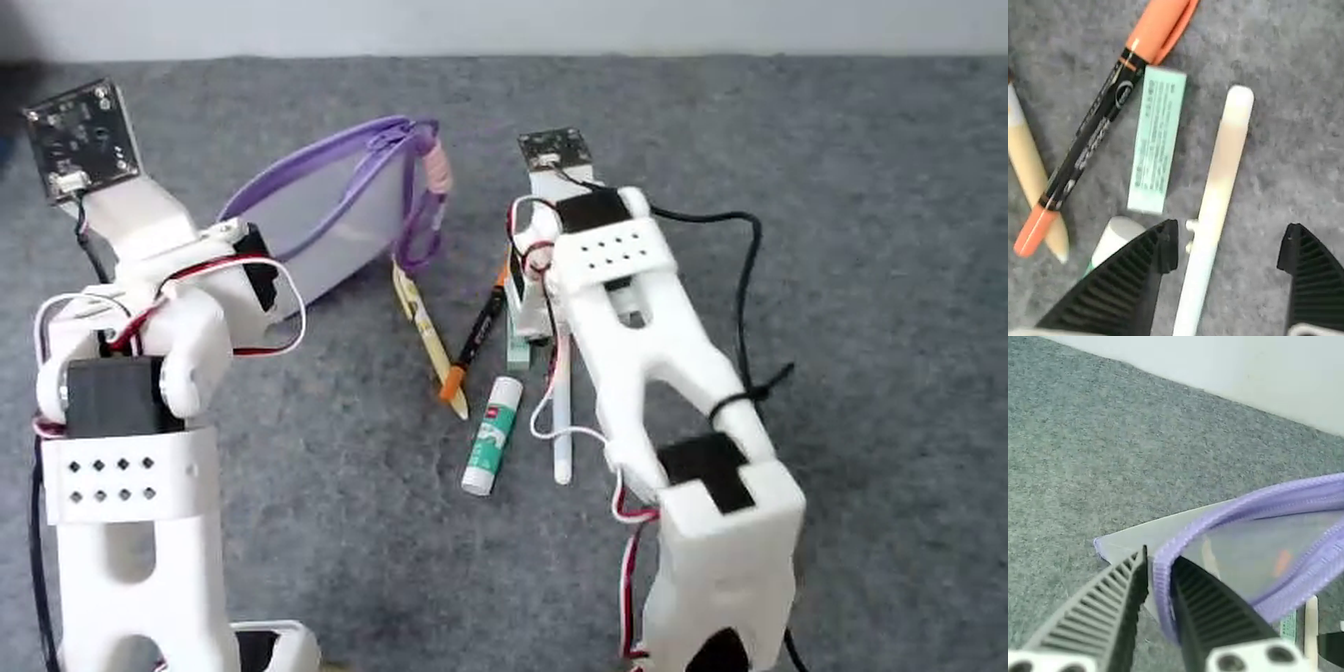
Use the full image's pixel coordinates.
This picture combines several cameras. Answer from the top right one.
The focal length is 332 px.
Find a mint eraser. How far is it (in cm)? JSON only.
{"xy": [1156, 141], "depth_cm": 13.9}
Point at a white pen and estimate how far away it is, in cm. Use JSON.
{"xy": [1215, 193], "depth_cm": 14.8}
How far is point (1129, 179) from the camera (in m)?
0.160
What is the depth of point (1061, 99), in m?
0.152
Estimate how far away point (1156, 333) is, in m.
0.182
